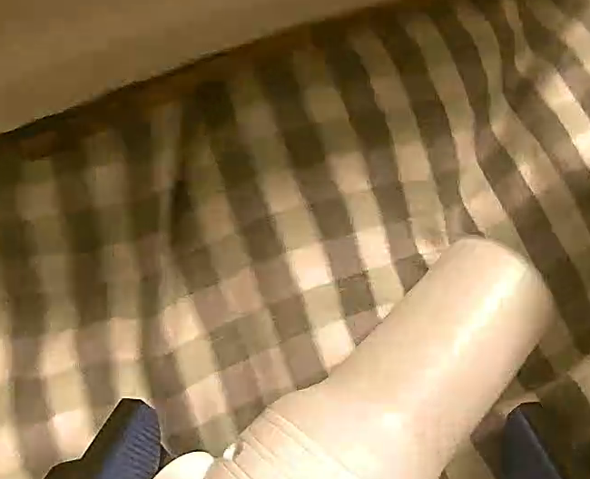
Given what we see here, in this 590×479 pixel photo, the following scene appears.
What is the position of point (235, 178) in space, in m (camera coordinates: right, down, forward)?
(-0.015, -0.015, 0.139)

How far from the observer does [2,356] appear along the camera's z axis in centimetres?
11.9

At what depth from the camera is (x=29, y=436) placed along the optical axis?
118mm

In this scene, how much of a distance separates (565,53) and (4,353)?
6.85 inches

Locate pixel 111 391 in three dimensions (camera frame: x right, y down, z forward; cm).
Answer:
(-4.5, 3.6, 12.7)

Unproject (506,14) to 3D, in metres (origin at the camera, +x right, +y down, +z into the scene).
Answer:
(0.064, -0.070, 0.154)

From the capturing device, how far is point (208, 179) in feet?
0.46

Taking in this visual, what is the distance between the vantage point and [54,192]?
132 millimetres

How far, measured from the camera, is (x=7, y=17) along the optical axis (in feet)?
0.25

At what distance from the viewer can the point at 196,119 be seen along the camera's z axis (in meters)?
0.14

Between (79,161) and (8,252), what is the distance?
2.9cm

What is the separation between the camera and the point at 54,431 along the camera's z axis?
0.12m

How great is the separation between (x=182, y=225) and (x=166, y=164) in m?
0.02

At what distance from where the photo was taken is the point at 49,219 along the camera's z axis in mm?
131

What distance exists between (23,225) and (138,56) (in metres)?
0.05

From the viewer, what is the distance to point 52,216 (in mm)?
131
